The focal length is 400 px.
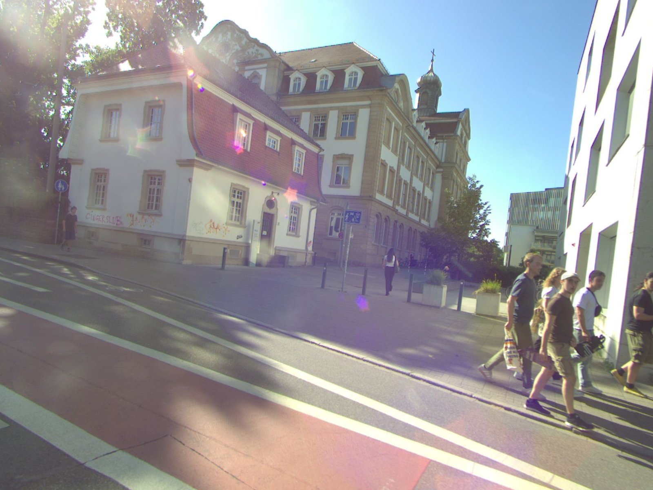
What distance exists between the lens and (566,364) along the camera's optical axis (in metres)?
4.87

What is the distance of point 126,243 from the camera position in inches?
721

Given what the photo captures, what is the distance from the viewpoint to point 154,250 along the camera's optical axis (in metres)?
17.5

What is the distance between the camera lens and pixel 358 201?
3643 cm

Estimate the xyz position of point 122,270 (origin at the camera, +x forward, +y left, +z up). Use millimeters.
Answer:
(13689, 7111, -863)

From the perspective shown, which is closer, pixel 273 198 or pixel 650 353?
pixel 650 353

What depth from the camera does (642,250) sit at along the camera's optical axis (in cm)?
707

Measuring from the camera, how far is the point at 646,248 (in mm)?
7049

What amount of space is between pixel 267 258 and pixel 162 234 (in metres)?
5.72

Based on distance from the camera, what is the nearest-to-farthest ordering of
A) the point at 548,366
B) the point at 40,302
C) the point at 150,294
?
the point at 548,366 → the point at 40,302 → the point at 150,294

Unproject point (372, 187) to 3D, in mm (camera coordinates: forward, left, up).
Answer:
(36177, -4078, 4927)

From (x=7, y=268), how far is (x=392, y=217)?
34537 mm

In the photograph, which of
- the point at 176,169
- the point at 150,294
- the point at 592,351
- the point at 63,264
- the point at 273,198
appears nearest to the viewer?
the point at 592,351

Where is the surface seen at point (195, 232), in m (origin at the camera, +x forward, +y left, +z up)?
(17.18, 5.66, 0.53)

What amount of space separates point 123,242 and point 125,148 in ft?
14.2

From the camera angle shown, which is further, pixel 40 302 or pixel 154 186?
pixel 154 186

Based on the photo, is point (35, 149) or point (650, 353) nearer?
point (650, 353)

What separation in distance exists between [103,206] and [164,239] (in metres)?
4.84

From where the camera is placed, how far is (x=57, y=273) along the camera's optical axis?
11.6 m

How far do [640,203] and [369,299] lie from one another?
7.39 metres

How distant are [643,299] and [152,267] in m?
14.7

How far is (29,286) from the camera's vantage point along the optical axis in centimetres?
874

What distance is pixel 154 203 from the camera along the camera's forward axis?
706 inches
